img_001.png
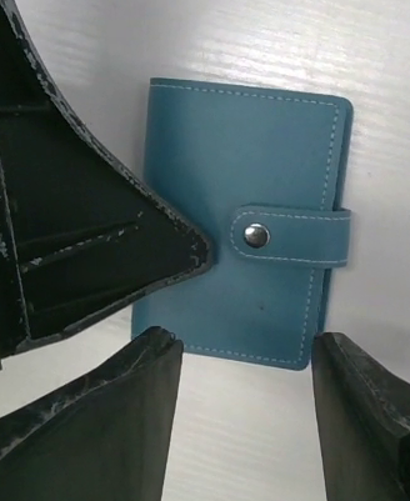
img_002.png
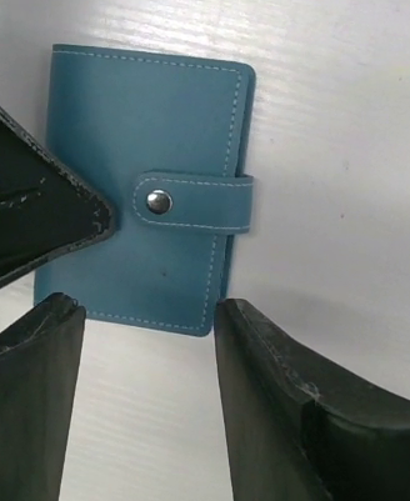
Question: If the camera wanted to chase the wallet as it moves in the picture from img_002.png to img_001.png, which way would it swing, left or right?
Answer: Right.

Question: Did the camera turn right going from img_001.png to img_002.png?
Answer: Yes.

